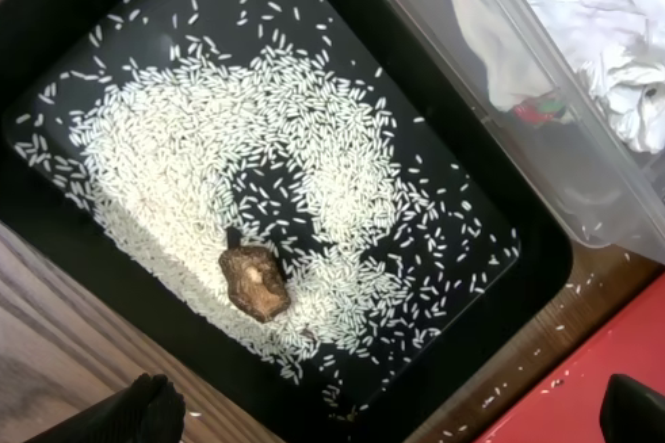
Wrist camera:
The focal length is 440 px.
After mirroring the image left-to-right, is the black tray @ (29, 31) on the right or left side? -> right
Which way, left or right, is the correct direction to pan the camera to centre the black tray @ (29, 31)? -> left
